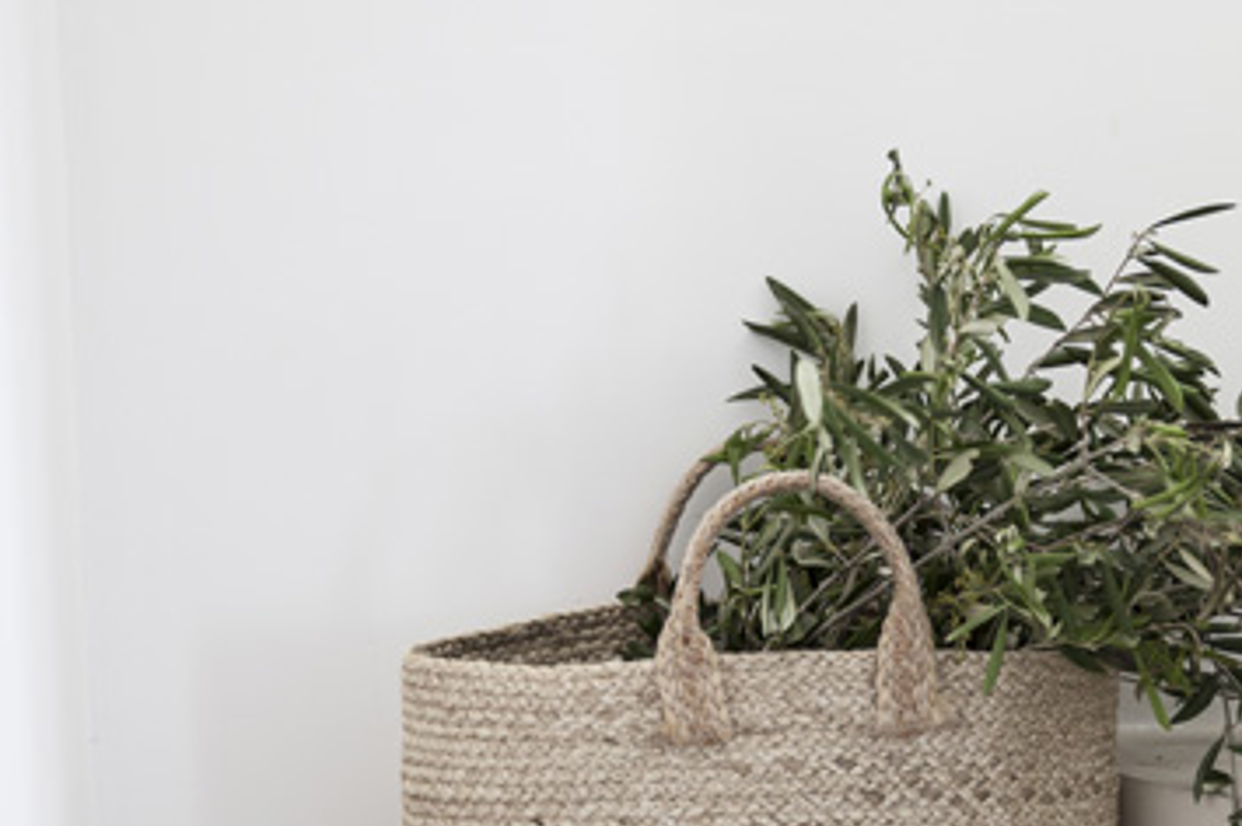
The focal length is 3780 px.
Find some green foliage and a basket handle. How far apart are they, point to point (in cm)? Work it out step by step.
Green foliage: at (1205, 565), depth ≈ 204.2 cm
Basket handle: at (704, 663), depth ≈ 195.6 cm
Gap across the image ≈ 26.8 cm
Depth gap = 204.2 − 195.6 = 8.6 cm
Straight-line distance = √(gap across the image² + depth gap²) = √(26.8² + 8.6²) = 28.1 cm
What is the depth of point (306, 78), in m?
2.18
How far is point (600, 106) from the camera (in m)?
2.22
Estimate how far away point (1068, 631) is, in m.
1.98
